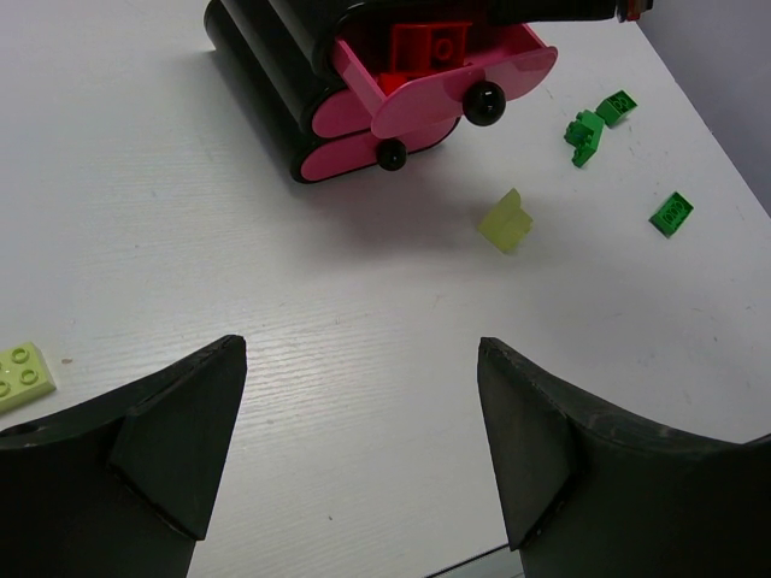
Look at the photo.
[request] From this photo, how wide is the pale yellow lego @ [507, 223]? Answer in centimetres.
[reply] About 4.3 cm
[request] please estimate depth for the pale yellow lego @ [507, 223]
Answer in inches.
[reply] About 18.2 in
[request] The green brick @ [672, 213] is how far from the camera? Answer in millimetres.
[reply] About 574 mm
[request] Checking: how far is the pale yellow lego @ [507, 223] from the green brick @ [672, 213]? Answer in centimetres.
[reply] About 26.2 cm
